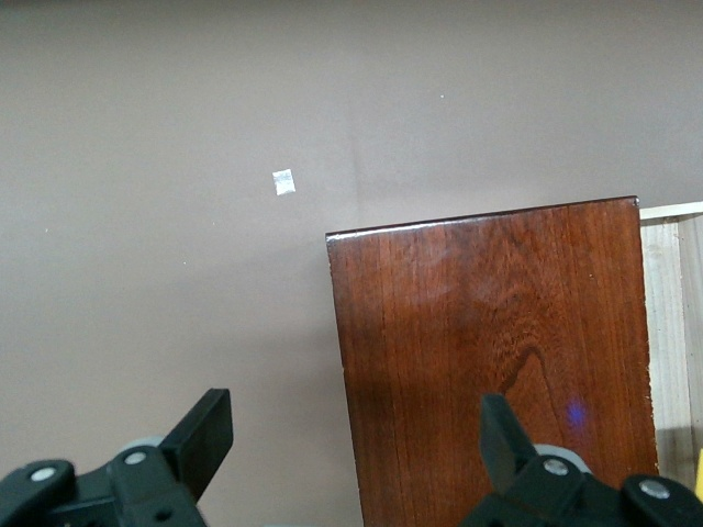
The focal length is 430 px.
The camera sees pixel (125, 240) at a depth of 21.8in.
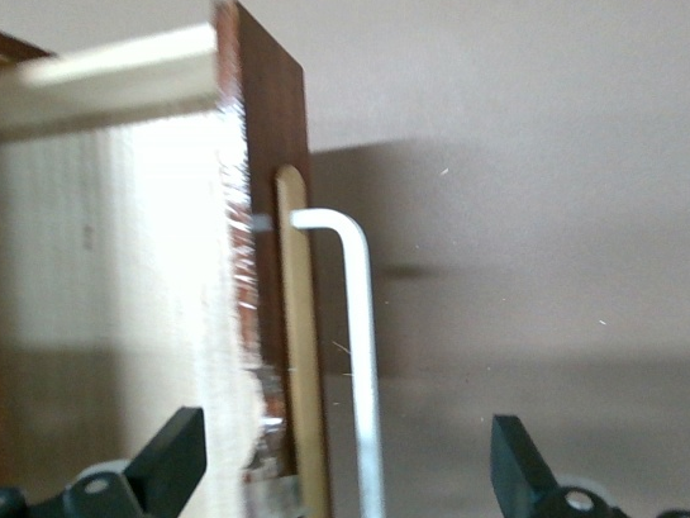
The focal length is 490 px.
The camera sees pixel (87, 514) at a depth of 3.7in.
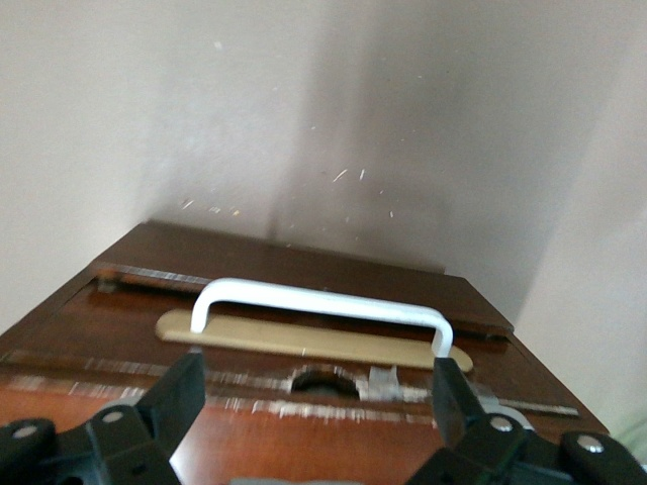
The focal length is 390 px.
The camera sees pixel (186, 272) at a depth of 10.8in.
